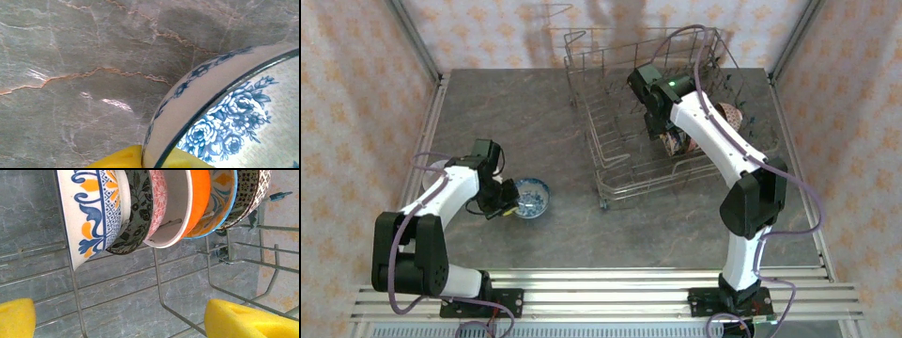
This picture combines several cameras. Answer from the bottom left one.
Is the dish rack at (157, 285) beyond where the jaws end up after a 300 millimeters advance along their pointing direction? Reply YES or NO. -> NO
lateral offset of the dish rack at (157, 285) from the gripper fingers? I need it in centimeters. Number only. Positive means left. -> -5.6
